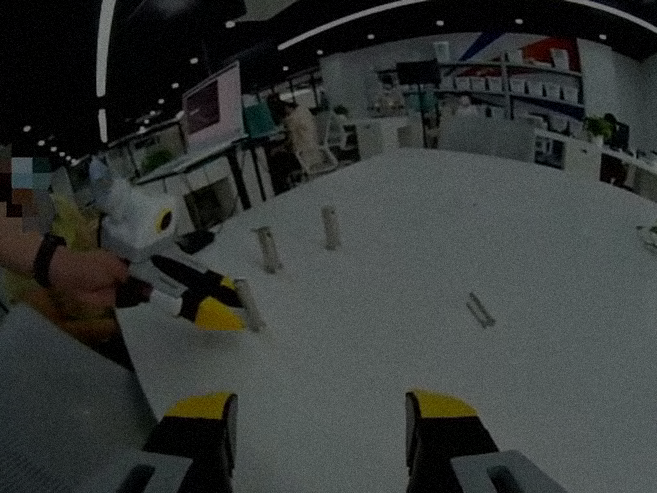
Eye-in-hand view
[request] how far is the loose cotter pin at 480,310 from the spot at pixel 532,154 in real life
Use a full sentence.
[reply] The spot at pixel 532,154 and the loose cotter pin at 480,310 sit about 94 cm from each other.
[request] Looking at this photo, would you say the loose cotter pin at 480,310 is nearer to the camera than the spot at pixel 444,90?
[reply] Yes
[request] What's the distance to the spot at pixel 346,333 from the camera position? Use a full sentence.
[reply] The camera is separated from the spot at pixel 346,333 by 26 cm.
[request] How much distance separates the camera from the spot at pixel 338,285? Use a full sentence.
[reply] From the viewpoint of this photo, the spot at pixel 338,285 is 33 cm away.
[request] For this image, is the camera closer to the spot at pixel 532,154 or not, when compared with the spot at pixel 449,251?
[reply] No
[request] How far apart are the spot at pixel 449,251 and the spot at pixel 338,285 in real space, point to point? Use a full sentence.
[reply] The estimated distance from the spot at pixel 338,285 to the spot at pixel 449,251 is 16 cm.
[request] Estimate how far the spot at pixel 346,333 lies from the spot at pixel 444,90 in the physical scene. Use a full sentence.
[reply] The spot at pixel 444,90 and the spot at pixel 346,333 are 559 cm apart.
